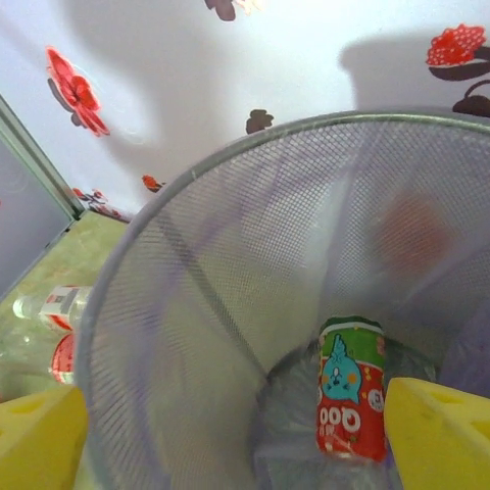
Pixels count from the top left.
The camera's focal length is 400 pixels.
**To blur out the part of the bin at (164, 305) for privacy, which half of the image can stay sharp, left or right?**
right

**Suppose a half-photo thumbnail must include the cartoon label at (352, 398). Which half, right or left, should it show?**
right

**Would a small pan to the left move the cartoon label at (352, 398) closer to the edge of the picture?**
yes

